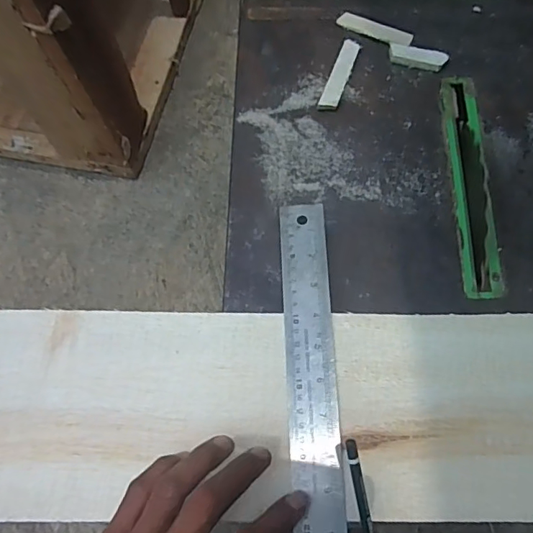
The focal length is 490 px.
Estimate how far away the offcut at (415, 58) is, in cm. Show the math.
Edge pixels: (389, 51), (447, 62)
Physical size ≈ 6.0 cm
Size in the image = √((447 − 389)² + (62 − 51)²) = 59 px
Depth = focal length × physical size ÷ size in the image = 490 × 6.0 ÷ 59 = 49.8 cm
